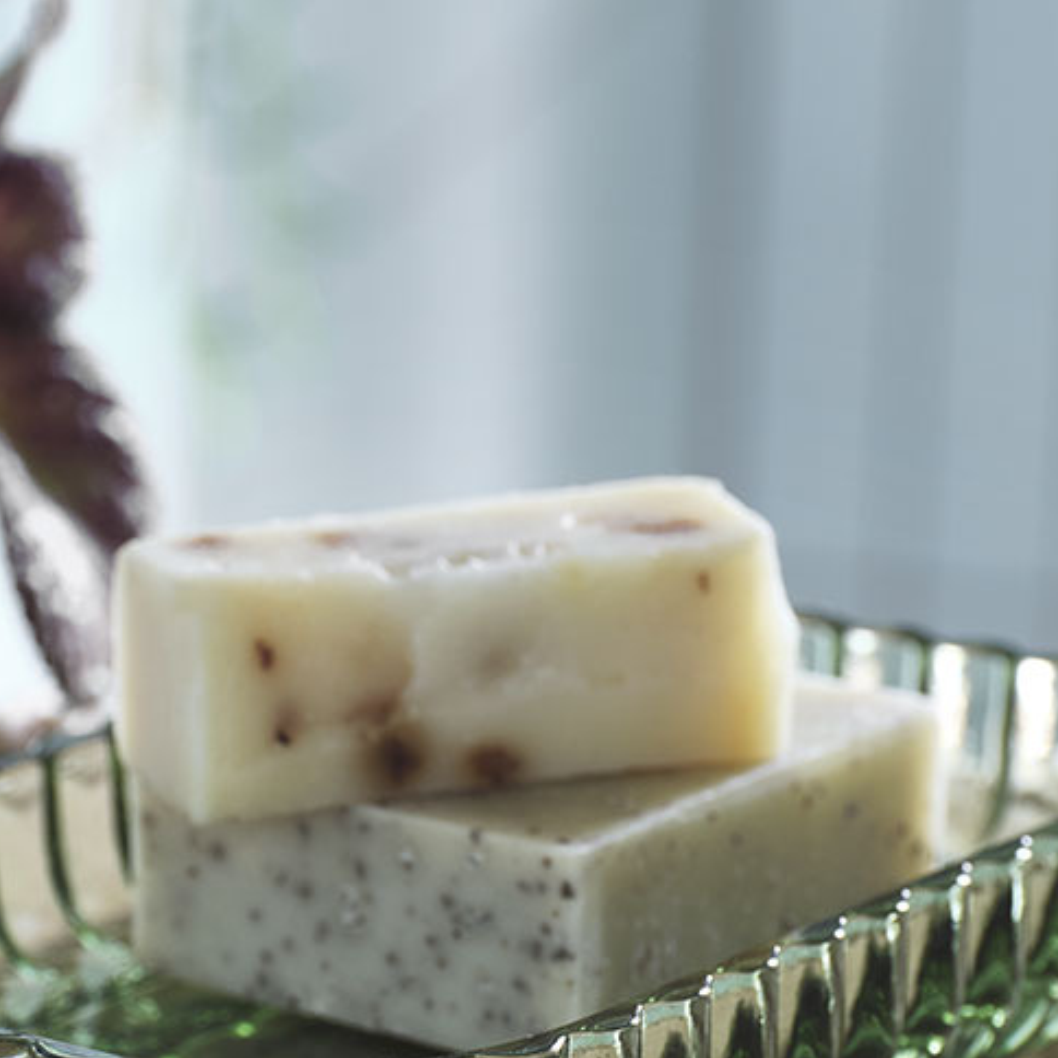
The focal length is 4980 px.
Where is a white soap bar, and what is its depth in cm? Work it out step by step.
Pixel: (545, 882)
Edges: (140, 956), (941, 807)
Size in pixels = sqrt((941 - 140)^2 + (956 - 807)^2) = 815 px
True size: about 9.3 cm
Distance = focal length * true size / size in pixels = 4980 * 9.3 / 815 = 56.8 cm
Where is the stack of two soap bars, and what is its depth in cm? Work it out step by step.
Pixel: (497, 757)
Edges: (123, 757), (938, 757)
Size in pixels = 938 - 123 = 815 px
True size: about 9.3 cm
Distance = focal length * true size / size in pixels = 4980 * 9.3 / 815 = 56.8 cm
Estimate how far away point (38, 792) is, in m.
0.627
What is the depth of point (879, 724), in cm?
59.0
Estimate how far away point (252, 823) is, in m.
0.575
